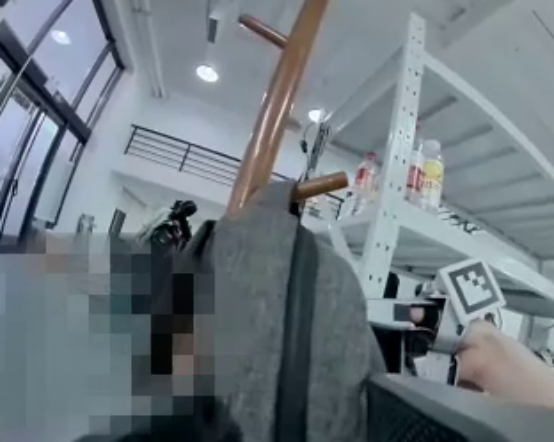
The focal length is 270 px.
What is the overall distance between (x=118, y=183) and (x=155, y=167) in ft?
3.27

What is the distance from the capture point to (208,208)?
6403 mm

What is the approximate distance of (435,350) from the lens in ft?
0.80

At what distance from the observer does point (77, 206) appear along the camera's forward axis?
466.1cm

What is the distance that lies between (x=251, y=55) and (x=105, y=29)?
264.3 centimetres

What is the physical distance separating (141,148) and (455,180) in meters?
6.38

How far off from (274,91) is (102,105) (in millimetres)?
6034

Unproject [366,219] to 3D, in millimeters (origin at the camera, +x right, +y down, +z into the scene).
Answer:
(198, -6, 578)

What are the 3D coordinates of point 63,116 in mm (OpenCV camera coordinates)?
(-3462, -1782, 3678)

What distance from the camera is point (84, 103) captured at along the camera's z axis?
165.72 inches

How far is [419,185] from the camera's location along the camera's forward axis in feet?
1.71

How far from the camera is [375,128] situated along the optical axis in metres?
0.93

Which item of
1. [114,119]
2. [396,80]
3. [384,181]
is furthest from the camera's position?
[114,119]

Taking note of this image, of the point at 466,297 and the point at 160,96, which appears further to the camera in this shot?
the point at 160,96

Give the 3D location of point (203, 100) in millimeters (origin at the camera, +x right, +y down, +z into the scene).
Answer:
(-1790, -2960, 6291)

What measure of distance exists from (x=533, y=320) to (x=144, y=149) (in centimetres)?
703.8

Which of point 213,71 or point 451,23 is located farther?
point 213,71

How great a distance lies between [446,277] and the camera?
0.859 feet

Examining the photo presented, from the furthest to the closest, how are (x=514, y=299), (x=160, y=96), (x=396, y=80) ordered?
(x=160, y=96), (x=514, y=299), (x=396, y=80)

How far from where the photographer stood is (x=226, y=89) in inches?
223.91

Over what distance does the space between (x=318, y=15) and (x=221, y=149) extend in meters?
6.34

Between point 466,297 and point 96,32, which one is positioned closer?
point 466,297

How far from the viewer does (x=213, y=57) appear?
4.78 m
